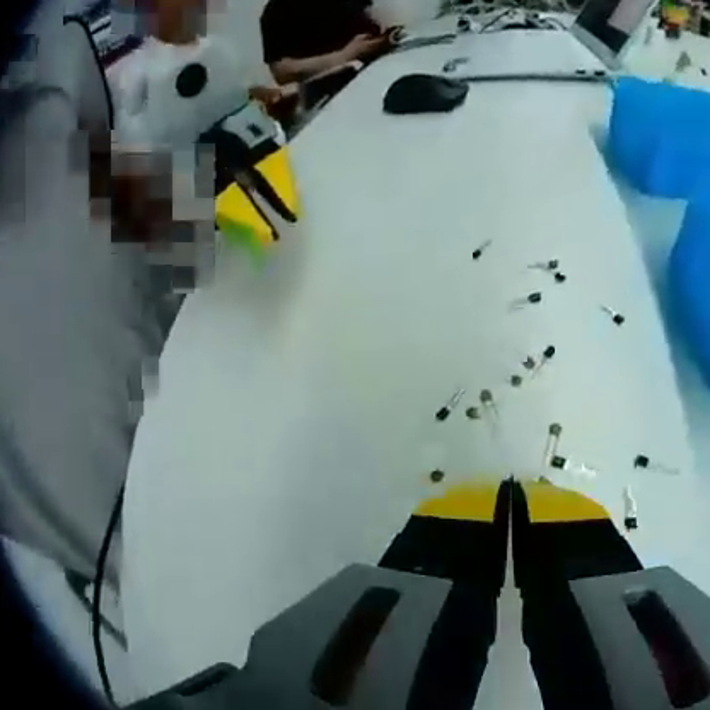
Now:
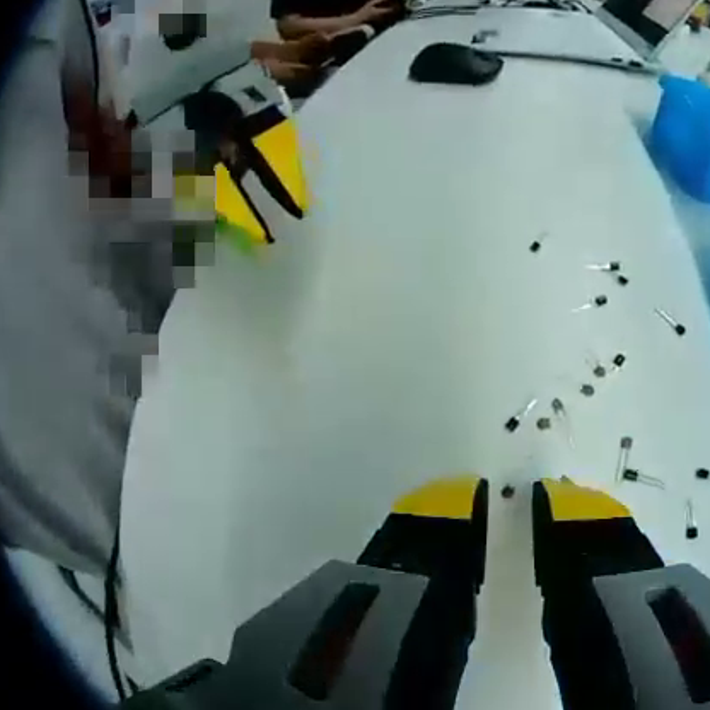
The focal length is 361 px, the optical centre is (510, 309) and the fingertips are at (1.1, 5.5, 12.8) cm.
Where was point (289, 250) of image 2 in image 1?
[282, 265]
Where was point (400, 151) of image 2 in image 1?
[371, 177]
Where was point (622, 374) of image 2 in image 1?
[552, 365]
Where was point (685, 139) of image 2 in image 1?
[632, 137]
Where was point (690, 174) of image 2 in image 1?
[637, 171]
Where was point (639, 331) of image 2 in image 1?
[573, 324]
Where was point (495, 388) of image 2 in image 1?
[430, 384]
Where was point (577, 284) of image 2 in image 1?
[513, 284]
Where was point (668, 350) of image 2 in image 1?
[604, 340]
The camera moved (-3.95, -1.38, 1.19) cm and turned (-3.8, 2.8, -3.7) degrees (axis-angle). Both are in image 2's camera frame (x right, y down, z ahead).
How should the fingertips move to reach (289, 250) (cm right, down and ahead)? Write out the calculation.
Same point in image 1: (282, 265)
Lens distortion: too large to triangulate
Estimated depth ~ 18.3 cm
Right of the camera ~ -13.2 cm
Down from the camera ~ -3.6 cm
Offset = (right, down, depth) - fingertips = (-13.2, -3.6, 18.3) - (1.1, 5.5, 12.8) = (-14.3, -9.1, 5.5) cm
Between the fingers? no
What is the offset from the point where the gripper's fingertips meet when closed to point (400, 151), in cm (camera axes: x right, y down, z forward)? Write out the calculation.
Same point in image 1: (371, 177)
Lens distortion: too large to triangulate
Estimated depth ~ 23.8 cm
Right of the camera ~ -8.1 cm
Down from the camera ~ -11.7 cm
Offset = (right, down, depth) - fingertips = (-8.1, -11.7, 23.8) - (1.1, 5.5, 12.8) = (-9.2, -17.2, 11.0) cm
Between the fingers? no
